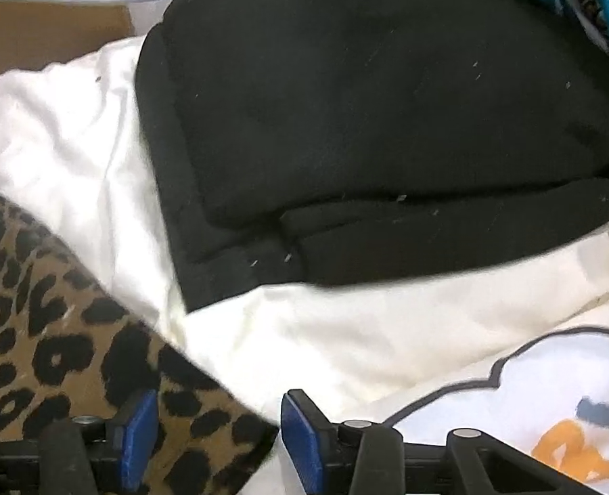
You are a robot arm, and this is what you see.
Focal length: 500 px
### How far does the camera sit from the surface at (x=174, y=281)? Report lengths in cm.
20.8

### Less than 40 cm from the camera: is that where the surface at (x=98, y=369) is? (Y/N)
Y

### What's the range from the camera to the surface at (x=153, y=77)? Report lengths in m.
0.310

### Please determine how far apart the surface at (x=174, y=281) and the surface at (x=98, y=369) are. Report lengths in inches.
2.0

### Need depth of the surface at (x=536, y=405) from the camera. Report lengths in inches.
6.1

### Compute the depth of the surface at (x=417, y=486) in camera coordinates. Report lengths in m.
0.087

